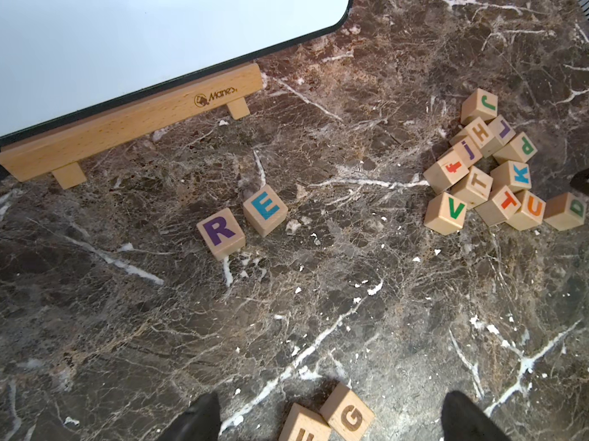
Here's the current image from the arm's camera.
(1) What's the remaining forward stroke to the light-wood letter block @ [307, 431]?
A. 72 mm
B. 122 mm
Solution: A. 72 mm
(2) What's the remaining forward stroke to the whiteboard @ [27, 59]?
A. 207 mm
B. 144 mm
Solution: B. 144 mm
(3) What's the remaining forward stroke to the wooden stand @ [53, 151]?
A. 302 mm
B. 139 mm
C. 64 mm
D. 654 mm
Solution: B. 139 mm
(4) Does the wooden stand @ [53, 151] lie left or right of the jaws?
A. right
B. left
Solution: B. left
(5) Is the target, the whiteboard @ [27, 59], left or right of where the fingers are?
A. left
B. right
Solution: A. left
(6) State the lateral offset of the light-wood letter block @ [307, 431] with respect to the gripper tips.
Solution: Left 15 mm.
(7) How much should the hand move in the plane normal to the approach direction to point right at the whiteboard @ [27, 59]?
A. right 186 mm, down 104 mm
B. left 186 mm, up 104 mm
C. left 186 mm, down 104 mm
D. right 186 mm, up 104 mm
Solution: B. left 186 mm, up 104 mm
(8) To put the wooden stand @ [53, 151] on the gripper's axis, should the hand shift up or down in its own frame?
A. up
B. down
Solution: A. up
